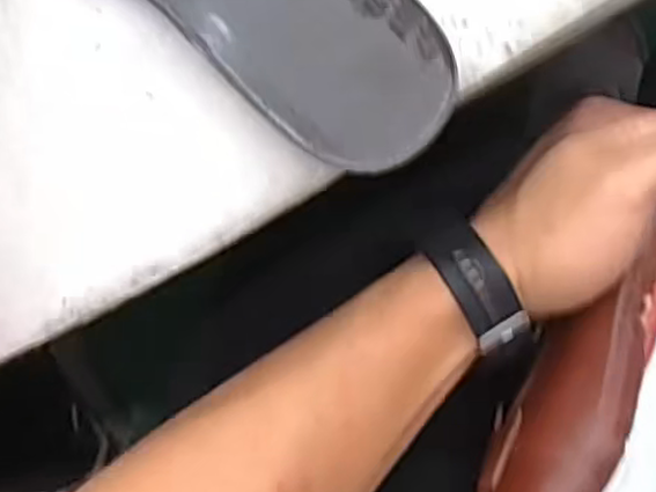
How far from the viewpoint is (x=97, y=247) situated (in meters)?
0.270

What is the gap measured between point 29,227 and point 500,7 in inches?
6.71

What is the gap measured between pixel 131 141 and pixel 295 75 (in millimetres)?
61

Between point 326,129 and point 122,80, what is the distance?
74 millimetres

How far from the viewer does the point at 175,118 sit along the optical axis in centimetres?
27.3

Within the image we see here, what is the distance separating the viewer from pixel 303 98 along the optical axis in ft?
0.829

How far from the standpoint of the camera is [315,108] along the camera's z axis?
0.253 metres

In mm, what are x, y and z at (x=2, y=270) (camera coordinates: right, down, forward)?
(-103, 7, 270)

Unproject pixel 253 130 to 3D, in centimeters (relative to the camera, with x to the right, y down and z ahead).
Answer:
(-2.4, -3.9, 27.1)

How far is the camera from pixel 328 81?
253mm

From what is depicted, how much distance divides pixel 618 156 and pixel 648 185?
0.62 inches

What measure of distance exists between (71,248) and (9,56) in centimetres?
6.8

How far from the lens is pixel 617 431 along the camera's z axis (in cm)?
31.6

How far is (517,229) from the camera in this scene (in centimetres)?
31.8

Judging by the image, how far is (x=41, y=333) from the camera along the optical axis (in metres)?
0.271

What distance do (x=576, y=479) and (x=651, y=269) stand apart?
0.087 meters

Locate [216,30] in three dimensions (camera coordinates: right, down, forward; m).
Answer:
(-0.035, -0.069, 0.257)

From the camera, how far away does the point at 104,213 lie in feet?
0.889
